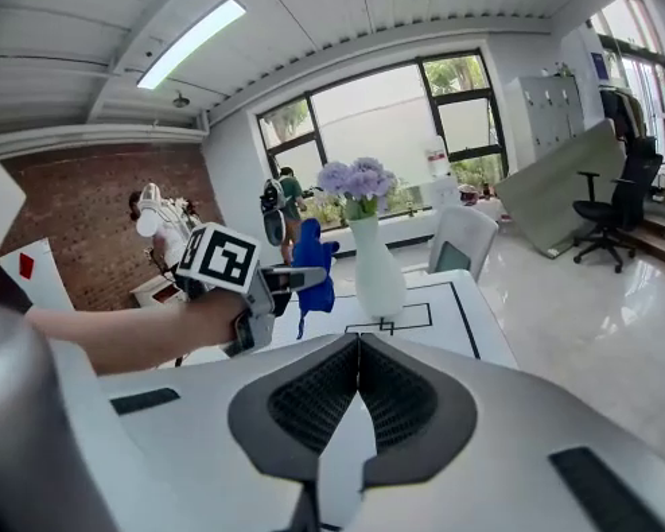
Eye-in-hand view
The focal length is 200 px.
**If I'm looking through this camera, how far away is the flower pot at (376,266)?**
0.36m.

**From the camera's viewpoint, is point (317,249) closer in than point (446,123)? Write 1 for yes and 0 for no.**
1

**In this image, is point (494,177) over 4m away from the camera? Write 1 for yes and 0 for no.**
0

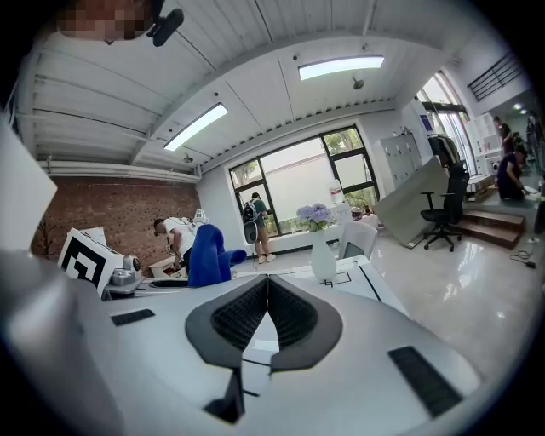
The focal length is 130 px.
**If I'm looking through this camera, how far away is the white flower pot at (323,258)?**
0.46m.

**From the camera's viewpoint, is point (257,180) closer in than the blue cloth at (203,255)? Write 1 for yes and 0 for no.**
0

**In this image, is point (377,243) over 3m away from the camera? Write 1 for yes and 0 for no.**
0

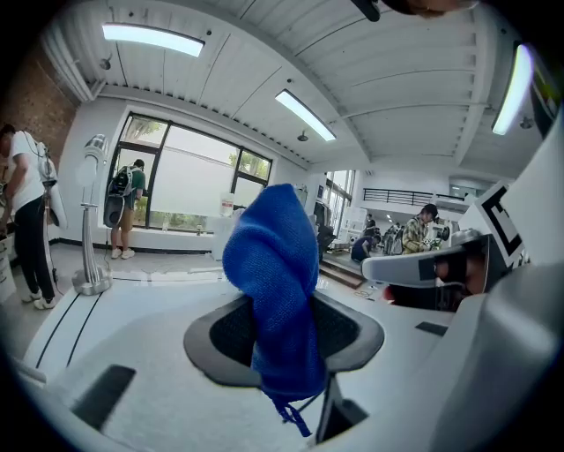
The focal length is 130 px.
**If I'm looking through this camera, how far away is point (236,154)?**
2.91m.

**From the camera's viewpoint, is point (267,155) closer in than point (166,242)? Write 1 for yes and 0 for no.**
0

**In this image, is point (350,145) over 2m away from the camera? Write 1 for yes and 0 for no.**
1

